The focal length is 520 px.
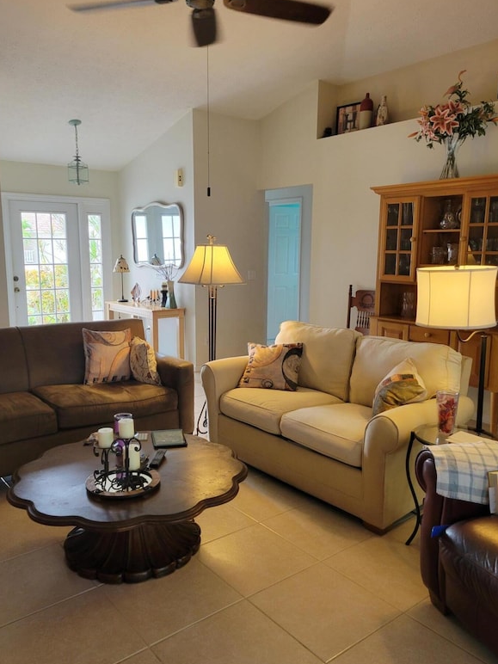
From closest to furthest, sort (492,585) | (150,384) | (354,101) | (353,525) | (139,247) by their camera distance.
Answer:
(492,585) < (353,525) < (150,384) < (354,101) < (139,247)

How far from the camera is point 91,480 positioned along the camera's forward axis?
7.24 feet

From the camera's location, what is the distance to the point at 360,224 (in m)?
5.12

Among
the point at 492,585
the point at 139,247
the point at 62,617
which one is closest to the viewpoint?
the point at 492,585

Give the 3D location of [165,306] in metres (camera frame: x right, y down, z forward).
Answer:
(-0.95, -0.29, 5.96)

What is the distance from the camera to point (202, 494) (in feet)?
6.92

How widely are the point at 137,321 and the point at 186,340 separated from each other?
1.92 metres

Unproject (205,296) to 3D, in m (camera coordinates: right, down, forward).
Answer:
(-0.48, -0.40, 5.83)

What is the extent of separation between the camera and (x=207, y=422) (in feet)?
13.2

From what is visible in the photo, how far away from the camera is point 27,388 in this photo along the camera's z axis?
3.49 m

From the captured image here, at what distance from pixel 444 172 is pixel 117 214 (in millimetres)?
4590

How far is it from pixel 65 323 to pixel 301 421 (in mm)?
1920

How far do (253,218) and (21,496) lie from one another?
4.70 metres

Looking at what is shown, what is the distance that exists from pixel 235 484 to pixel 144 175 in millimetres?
5302

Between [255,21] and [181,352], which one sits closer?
[255,21]

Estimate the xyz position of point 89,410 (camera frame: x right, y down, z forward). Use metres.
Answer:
(-0.98, 0.48, 3.18)

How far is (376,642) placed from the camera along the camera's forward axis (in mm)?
1879

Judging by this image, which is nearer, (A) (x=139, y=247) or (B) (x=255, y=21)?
(B) (x=255, y=21)

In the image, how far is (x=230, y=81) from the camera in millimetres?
5045

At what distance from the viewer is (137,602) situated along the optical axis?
2070 mm

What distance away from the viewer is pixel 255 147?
6118 millimetres

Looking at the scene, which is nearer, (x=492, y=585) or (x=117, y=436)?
(x=492, y=585)

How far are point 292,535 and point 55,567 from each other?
1.12 m
